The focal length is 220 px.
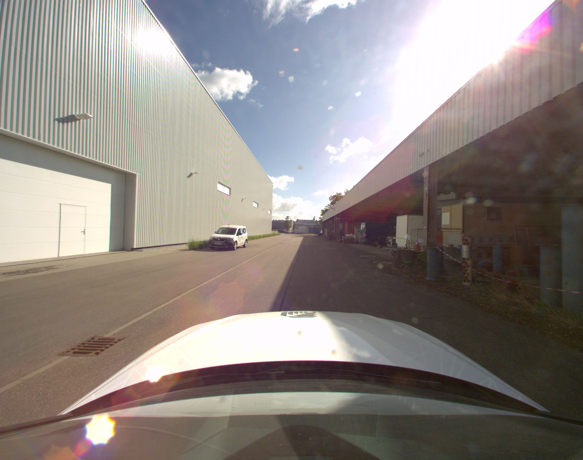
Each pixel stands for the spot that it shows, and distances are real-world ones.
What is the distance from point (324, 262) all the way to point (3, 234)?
12.0 meters

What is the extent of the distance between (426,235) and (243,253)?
10.0 m

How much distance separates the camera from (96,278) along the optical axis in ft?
21.3

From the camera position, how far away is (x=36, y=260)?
8546mm

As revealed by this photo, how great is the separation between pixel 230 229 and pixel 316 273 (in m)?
11.5

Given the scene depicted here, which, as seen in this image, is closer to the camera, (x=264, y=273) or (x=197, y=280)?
(x=197, y=280)

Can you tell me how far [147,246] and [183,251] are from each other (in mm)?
2432

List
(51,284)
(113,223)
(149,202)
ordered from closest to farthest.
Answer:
(51,284) < (113,223) < (149,202)

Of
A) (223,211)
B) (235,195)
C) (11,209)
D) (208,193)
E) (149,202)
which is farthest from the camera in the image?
(235,195)

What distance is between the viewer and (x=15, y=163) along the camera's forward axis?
309 inches

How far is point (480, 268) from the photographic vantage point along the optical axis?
6.68 m

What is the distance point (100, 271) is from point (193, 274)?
2.97 m

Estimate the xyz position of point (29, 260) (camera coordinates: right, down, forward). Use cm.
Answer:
(-1015, 120, 833)

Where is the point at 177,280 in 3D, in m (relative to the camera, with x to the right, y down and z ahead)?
(-3.59, 1.57, 6.65)

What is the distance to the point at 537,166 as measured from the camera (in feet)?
37.3

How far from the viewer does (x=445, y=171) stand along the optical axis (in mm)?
13717

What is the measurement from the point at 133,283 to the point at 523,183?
21677 mm

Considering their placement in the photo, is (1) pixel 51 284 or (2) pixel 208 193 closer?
(1) pixel 51 284

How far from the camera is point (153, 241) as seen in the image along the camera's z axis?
556 inches

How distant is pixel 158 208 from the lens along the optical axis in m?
14.4

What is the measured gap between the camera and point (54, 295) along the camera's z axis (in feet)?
15.7

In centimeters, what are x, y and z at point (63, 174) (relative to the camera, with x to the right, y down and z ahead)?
(-998, -232, 938)

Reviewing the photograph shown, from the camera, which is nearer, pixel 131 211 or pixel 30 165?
pixel 30 165
